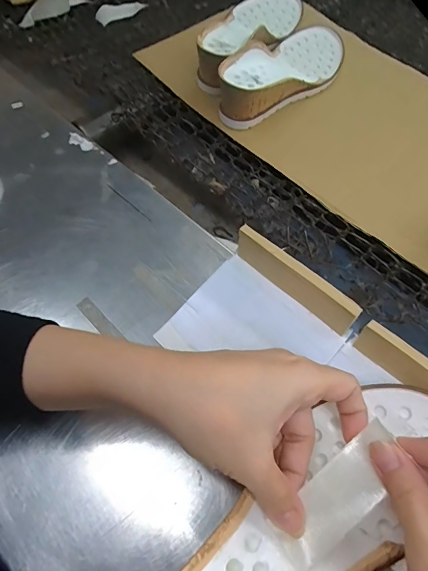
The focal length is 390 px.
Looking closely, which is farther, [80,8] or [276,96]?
[80,8]

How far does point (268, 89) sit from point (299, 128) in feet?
0.218

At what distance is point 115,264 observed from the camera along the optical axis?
1.119ft

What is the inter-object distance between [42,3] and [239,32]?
0.307 metres

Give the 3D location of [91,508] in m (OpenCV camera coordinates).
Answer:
(-0.078, 0.141, 0.247)

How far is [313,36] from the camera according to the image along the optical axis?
541 mm

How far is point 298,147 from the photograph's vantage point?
18.24 inches

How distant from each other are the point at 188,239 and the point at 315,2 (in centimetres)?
53.6

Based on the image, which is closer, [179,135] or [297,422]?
[297,422]

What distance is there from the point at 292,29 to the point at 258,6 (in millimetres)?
66

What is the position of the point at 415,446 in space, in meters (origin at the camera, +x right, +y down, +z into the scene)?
(0.103, 0.083, 0.200)

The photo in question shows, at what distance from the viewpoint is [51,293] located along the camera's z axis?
32.5 cm

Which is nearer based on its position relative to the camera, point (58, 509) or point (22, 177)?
point (58, 509)

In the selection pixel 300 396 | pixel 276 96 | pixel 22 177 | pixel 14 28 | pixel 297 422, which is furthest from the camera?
pixel 14 28

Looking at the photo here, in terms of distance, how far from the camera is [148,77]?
0.514 metres

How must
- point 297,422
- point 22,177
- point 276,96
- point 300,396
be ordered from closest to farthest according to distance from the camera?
point 300,396, point 297,422, point 22,177, point 276,96

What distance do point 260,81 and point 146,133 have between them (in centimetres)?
14.2

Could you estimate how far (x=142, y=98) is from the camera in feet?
1.595

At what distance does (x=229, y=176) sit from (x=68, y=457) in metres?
0.314

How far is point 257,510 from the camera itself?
0.223 meters

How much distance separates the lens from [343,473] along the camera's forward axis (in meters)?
0.216

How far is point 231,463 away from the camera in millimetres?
186

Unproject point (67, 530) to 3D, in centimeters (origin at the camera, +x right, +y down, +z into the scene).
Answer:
(-9.1, 15.1, 24.0)
